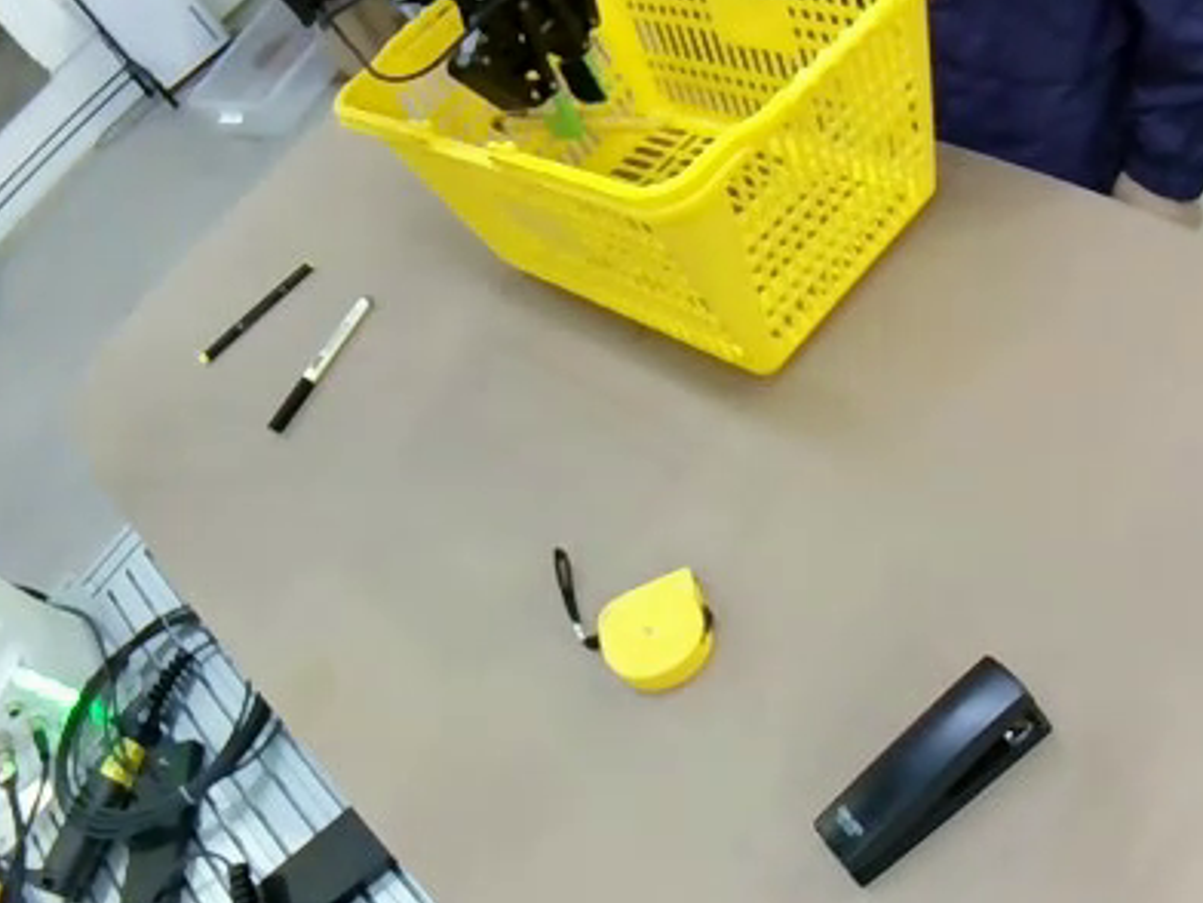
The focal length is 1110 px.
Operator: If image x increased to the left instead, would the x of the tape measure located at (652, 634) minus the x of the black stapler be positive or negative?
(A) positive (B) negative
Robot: A
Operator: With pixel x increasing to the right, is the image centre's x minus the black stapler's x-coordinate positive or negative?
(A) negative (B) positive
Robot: A
